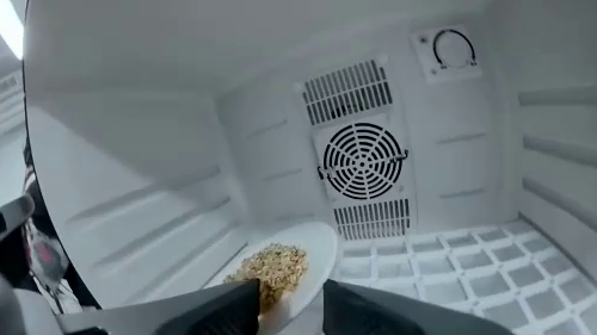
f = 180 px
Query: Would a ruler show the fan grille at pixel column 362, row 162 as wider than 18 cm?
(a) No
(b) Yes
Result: (a)
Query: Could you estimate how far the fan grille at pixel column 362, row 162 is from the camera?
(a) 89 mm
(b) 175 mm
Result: (b)
